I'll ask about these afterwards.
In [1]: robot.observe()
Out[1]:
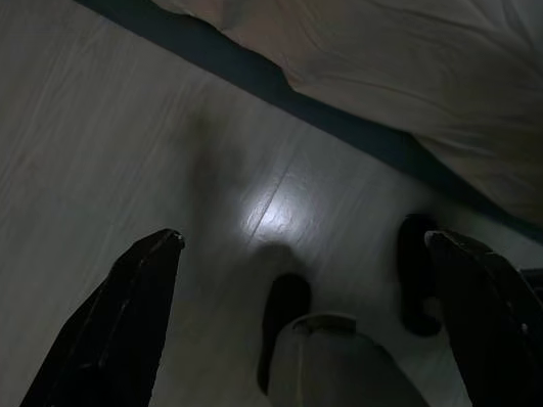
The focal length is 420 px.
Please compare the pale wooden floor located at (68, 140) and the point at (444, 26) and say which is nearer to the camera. The point at (444, 26)
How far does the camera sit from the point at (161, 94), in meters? 0.639m
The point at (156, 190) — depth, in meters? 0.652m
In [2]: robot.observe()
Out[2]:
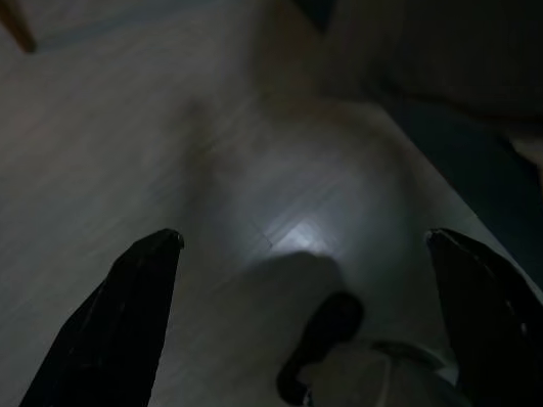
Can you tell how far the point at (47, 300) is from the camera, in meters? 0.657m
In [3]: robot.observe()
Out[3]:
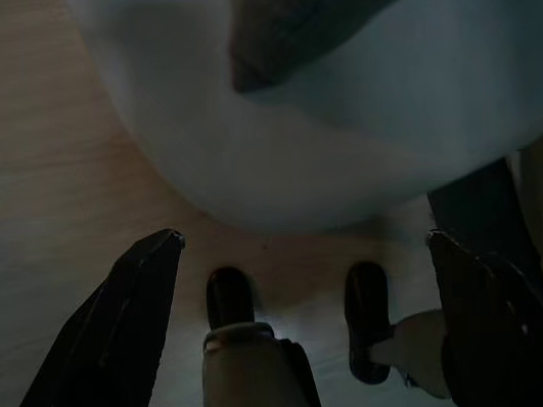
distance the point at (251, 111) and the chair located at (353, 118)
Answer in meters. 0.062m
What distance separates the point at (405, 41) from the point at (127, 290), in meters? 0.241m
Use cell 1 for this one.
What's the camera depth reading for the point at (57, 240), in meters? 0.652m
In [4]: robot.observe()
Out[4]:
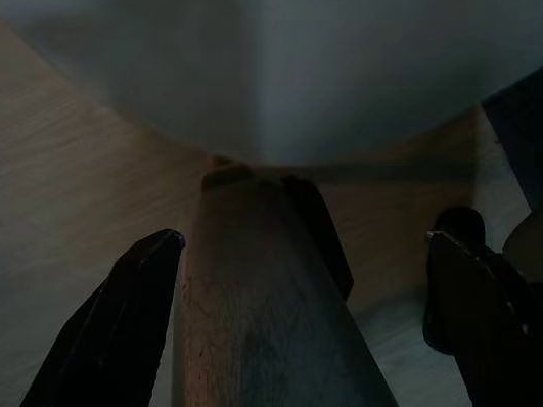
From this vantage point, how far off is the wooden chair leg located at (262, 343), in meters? 0.128m
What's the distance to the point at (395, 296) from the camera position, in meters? 0.515m
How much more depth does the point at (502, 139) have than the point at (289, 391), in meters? 0.408m
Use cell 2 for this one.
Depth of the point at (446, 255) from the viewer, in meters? 0.105m
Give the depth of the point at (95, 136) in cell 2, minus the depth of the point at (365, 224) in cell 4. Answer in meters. 0.165m
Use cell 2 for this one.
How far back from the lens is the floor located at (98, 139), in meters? 0.679m
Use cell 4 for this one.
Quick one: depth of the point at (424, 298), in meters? 0.516m
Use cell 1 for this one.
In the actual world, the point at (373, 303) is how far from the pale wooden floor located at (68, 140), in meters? 0.541m
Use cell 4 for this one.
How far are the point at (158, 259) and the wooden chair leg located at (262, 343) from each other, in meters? 0.051m
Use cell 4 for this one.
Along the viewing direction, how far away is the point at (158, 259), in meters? 0.094m
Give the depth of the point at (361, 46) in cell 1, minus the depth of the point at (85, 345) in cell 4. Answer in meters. 0.249m
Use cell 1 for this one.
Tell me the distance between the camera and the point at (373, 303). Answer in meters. 0.657m
